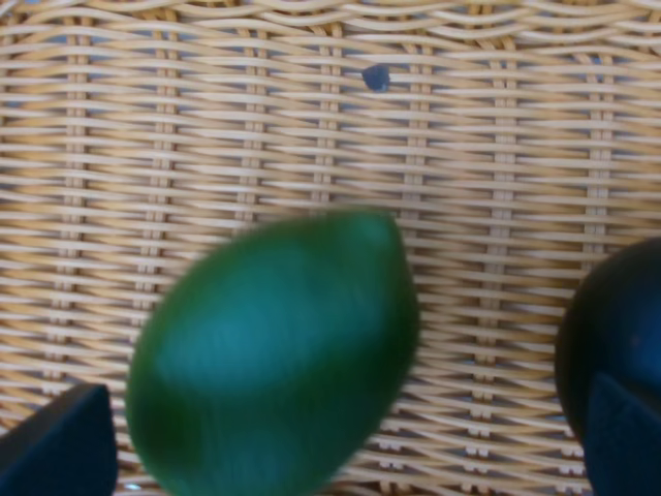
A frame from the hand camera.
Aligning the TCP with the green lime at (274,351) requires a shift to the left.
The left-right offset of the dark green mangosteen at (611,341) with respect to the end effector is 2 inches right.
